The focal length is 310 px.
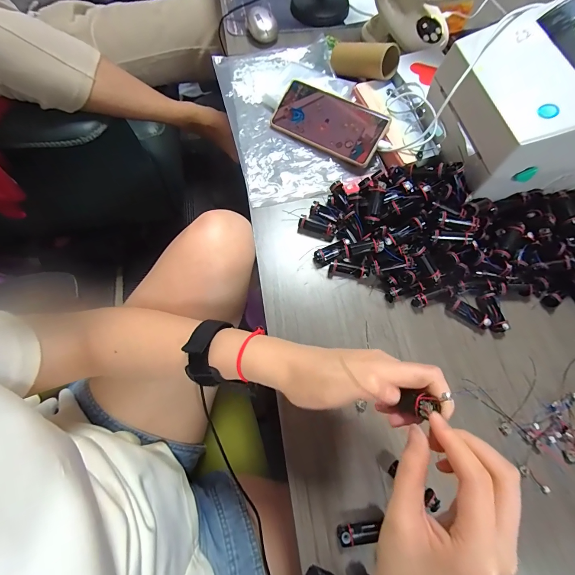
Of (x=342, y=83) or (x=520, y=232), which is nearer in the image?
(x=520, y=232)

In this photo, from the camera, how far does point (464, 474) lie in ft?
0.601

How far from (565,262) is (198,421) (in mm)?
533

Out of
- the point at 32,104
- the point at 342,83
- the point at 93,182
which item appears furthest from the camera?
the point at 93,182

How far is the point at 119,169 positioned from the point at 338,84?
746 mm

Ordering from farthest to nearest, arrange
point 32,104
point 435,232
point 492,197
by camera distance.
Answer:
point 32,104, point 492,197, point 435,232

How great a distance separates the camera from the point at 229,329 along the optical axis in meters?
0.302

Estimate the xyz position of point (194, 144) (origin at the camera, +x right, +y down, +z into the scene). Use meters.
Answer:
(-0.407, -0.623, 1.335)

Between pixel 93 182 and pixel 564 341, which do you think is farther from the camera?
pixel 93 182

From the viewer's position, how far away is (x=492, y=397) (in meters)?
0.346

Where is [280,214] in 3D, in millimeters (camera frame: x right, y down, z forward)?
(-9, -98, 414)

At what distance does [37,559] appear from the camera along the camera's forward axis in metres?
0.199

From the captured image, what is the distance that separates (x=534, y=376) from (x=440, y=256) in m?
0.166

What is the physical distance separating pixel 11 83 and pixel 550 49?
2.773 feet

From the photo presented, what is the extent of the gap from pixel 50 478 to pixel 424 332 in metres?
0.368

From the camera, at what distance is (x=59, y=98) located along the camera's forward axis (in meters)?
0.609

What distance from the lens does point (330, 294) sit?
0.385 metres

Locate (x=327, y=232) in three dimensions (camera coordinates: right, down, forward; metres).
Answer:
(0.052, -0.071, 0.399)

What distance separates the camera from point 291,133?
18.05 inches

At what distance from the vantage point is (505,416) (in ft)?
1.110

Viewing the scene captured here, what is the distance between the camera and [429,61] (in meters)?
0.470

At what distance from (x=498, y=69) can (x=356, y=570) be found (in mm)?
529

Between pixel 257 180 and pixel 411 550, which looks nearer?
pixel 411 550
